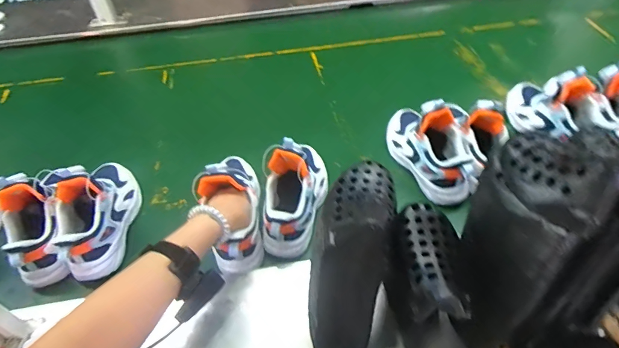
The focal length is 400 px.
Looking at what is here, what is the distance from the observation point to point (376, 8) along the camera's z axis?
1.183m

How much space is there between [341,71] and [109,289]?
0.799m

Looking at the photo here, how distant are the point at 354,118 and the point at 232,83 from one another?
0.335 meters

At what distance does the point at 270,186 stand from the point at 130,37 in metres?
0.789

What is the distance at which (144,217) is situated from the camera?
0.703 metres

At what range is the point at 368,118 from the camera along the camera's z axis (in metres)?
1.088

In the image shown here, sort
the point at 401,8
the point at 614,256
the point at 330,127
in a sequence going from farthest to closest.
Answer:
1. the point at 401,8
2. the point at 330,127
3. the point at 614,256

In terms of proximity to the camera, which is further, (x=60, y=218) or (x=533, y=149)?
(x=60, y=218)

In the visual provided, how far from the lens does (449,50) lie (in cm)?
102.8

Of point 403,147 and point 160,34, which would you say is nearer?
point 403,147

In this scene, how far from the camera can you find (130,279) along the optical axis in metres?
0.433

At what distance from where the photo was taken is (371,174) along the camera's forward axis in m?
0.442

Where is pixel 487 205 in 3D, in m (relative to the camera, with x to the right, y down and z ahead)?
(0.185, 0.033, 0.417)

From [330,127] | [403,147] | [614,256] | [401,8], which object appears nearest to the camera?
[614,256]

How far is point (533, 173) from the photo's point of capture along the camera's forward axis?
14.18 inches

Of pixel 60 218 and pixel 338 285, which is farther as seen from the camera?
pixel 60 218

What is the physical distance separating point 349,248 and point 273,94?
73.8cm

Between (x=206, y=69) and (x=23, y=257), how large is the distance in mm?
598

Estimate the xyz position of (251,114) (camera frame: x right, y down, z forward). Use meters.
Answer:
(-0.151, -0.156, 1.055)

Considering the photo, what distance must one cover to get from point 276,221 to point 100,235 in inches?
10.47

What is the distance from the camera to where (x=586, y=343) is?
45.0cm

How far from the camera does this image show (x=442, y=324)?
53.6 centimetres

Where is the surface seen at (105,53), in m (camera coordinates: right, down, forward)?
(-0.562, -0.331, 1.103)
